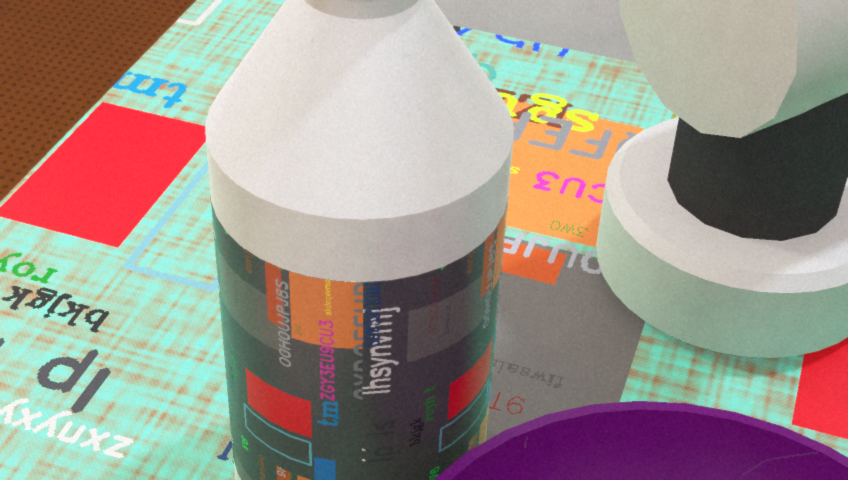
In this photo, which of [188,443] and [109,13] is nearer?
[188,443]

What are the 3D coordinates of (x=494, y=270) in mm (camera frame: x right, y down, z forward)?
(16, 7, 312)

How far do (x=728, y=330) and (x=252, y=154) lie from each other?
18.8 cm

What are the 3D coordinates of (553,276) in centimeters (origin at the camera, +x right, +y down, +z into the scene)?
(4.3, 1.2, 44.7)

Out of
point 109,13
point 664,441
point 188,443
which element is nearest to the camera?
point 664,441

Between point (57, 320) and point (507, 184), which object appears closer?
point (507, 184)

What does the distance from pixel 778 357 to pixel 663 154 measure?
3.00 inches

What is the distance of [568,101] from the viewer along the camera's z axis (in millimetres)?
529

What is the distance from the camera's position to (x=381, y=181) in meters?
0.28

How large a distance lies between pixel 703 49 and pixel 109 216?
213 millimetres

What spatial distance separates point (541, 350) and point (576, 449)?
78 millimetres

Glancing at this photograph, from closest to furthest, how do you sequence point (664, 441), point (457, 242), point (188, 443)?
point (457, 242)
point (664, 441)
point (188, 443)

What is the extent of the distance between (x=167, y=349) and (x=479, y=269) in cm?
14.8

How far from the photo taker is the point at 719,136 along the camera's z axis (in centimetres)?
39.6

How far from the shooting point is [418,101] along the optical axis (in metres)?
0.28

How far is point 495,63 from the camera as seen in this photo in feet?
1.80

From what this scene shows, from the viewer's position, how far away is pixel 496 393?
40.5 centimetres

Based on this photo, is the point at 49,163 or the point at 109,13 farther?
the point at 109,13

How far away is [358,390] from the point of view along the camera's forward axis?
1.009 ft

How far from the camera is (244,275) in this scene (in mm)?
299

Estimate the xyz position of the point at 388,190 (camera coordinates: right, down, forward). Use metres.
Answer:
(-0.007, -0.010, 0.275)

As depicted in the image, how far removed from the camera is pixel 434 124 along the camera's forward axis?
0.912 ft

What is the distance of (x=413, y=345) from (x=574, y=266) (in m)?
0.16
